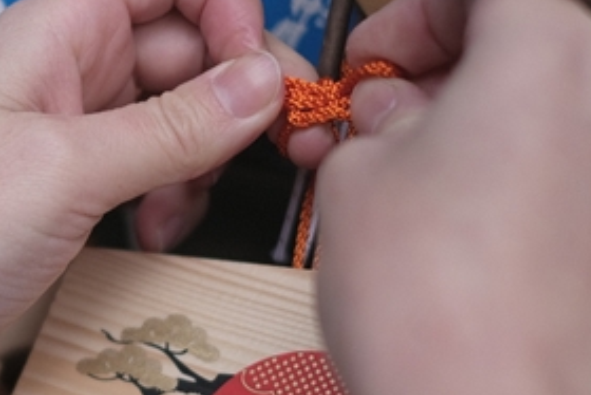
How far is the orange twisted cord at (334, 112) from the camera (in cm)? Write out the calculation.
Edges: (389, 60), (285, 260)
Actual span ~ 5.0 cm
Apparent span = sqrt((389 - 285)**2 + (260 - 60)**2) = 225 px
Focal length ~ 2300 px
Depth = focal length * actual span / apparent span = 2300 * 5.0 / 225 = 51.1 cm
